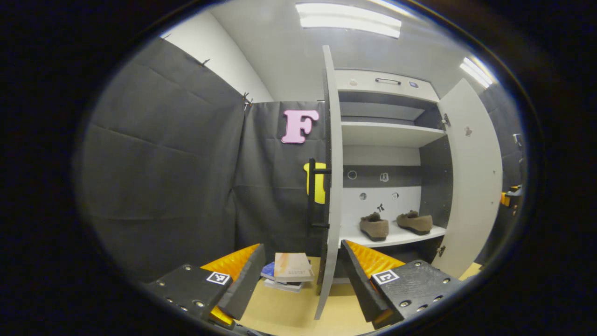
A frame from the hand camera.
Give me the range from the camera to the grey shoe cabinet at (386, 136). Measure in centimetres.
54.6 centimetres
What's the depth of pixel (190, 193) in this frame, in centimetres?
72.1 centimetres
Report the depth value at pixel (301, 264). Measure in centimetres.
65.8 centimetres
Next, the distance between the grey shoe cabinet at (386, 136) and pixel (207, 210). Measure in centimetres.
112.3 centimetres
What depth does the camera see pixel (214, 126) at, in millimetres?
925 millimetres
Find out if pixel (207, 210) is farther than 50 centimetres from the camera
Yes
